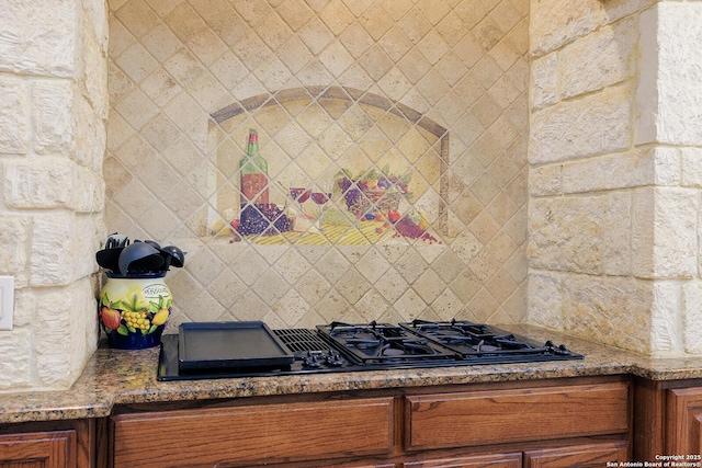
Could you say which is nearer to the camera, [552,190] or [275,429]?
[275,429]

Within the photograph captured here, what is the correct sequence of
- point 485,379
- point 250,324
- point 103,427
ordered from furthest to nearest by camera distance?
1. point 250,324
2. point 485,379
3. point 103,427

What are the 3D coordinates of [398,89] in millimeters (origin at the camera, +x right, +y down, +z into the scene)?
(188, -572, 2260)

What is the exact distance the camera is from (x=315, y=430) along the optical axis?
1458 mm

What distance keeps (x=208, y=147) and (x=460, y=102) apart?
1.01m

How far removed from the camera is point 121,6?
6.53 ft

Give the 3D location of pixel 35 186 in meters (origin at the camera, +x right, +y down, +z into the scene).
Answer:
(-0.71, -0.11, 1.30)

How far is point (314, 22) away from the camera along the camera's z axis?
7.11 ft

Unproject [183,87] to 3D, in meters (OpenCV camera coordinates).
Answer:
(-0.60, -0.53, 2.05)

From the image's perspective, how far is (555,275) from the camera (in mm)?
2209

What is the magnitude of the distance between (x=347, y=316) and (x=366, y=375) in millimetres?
720

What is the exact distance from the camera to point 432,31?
7.52 ft

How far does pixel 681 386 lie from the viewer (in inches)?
64.7

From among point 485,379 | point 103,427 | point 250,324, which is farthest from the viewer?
point 250,324

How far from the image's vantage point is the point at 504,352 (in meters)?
1.72

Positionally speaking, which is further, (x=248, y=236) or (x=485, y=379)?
(x=248, y=236)

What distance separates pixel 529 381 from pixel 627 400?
33 centimetres

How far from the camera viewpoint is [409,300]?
7.48ft

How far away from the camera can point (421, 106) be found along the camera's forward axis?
2.29m

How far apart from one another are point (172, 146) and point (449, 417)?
1311 mm

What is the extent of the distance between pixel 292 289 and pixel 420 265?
52 centimetres

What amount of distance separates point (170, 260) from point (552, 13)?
170 centimetres

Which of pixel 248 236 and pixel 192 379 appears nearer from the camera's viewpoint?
pixel 192 379
